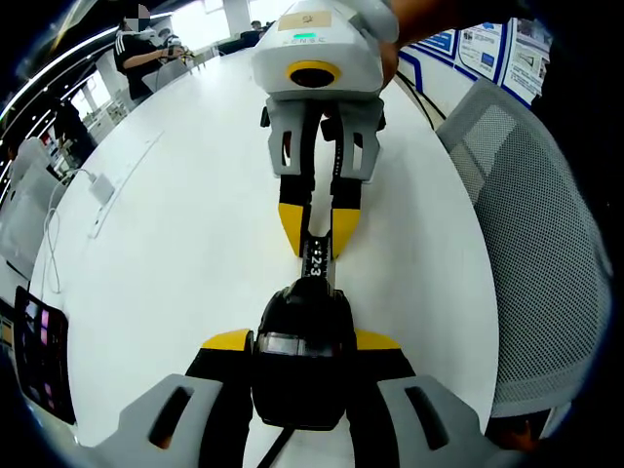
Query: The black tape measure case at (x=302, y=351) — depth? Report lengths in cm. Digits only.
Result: 7.2
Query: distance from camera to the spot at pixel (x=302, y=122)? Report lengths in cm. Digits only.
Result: 13.9
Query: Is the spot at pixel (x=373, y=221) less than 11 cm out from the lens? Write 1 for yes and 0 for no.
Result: 0
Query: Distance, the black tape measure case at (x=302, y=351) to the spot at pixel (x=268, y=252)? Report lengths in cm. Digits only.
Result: 12.6
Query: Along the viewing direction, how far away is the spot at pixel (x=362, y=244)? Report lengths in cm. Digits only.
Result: 19.0
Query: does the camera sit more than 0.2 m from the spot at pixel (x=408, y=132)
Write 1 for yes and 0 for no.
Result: 1
